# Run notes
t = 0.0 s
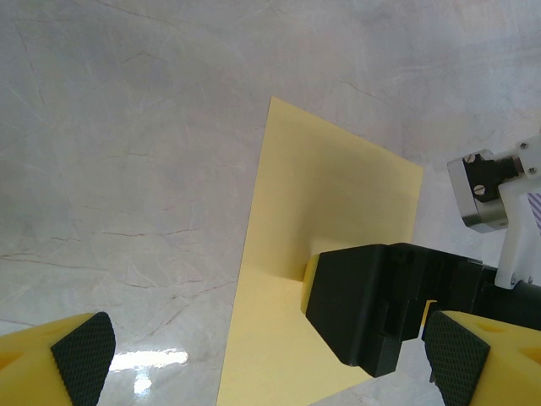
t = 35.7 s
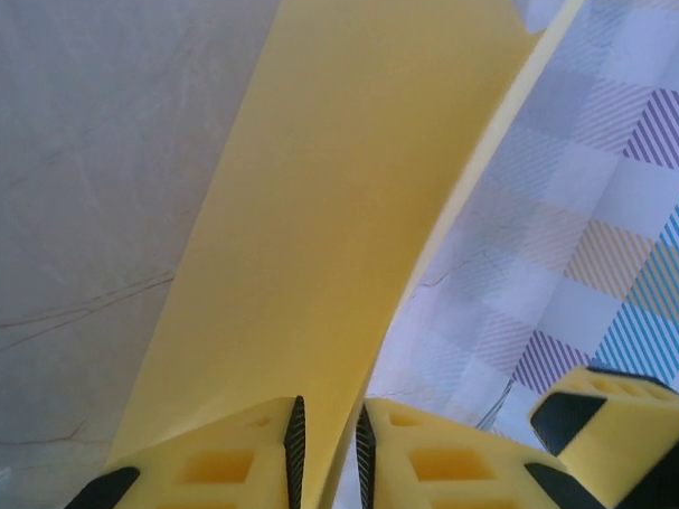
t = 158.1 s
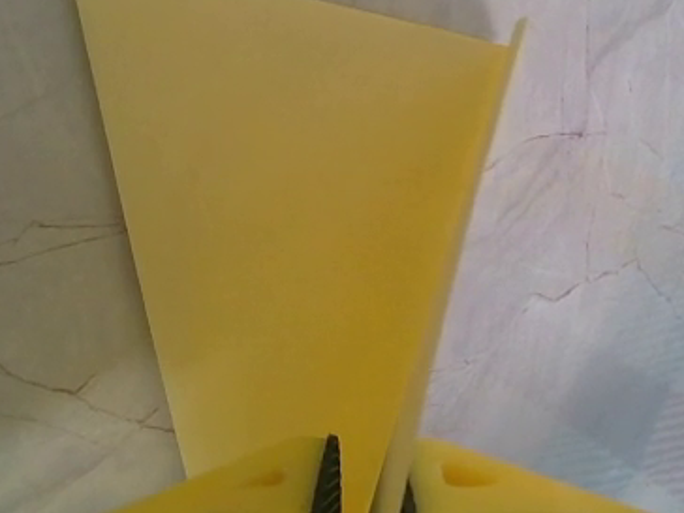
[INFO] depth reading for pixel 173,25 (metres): 0.088
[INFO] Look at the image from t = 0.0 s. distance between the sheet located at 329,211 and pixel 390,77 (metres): 0.121
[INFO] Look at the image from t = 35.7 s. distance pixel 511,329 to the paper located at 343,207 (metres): 0.369
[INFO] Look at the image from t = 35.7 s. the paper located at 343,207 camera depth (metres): 0.108
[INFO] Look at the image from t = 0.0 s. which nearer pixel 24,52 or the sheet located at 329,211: pixel 24,52
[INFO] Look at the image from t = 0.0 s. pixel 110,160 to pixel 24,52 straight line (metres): 0.044
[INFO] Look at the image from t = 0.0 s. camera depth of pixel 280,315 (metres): 0.208
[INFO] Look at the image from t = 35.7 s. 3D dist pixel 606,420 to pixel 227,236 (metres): 0.152
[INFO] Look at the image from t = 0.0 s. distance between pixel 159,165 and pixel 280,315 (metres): 0.120
